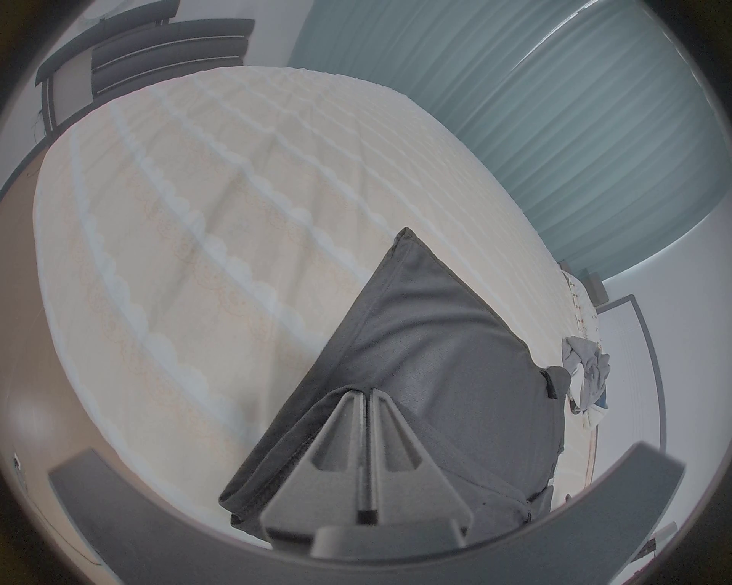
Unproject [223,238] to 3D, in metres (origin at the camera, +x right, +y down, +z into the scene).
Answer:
(-0.111, -0.042, 0.133)

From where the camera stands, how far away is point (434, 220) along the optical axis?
0.947 feet

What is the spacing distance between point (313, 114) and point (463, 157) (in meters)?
0.650

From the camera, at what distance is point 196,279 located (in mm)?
114

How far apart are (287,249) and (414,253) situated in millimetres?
135

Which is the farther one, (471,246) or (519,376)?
(471,246)

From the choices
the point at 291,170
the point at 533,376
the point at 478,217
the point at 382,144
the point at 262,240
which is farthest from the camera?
the point at 478,217

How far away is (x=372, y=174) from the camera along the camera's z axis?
0.850 ft

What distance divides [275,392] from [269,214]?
145mm

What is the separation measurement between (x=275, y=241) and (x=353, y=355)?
0.112 m

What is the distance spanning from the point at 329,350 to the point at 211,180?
18.9 cm

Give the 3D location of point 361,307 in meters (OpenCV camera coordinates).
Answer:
(-0.002, 0.012, 0.167)

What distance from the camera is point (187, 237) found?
11.7 cm

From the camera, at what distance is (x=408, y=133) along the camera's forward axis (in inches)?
16.96

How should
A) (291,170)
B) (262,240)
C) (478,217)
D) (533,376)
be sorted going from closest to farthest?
(262,240)
(291,170)
(533,376)
(478,217)

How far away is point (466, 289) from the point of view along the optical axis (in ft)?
0.813

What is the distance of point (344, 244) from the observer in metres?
0.188

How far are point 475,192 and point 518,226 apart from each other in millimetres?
319

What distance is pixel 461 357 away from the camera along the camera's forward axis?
0.197m

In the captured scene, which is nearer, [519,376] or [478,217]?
[519,376]

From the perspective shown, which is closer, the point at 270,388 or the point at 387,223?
the point at 270,388

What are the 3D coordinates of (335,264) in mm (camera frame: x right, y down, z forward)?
(-26, -25, 175)

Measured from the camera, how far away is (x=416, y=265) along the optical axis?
0.695 ft
